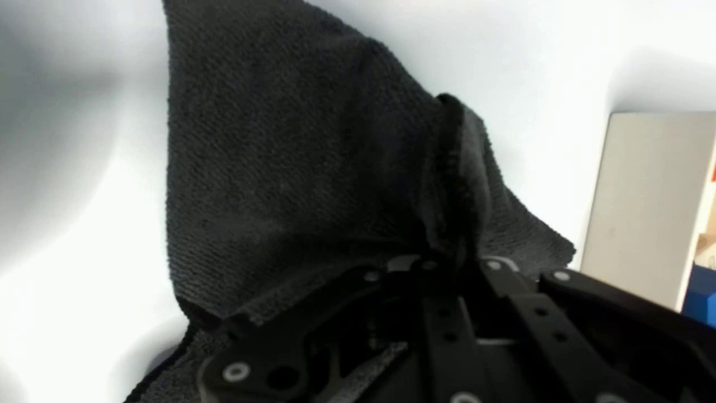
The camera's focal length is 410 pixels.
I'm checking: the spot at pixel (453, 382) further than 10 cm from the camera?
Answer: no
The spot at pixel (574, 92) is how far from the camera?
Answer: 24 cm
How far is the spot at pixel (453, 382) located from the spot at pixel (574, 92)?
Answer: 23 cm
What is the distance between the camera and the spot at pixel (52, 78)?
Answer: 15 cm
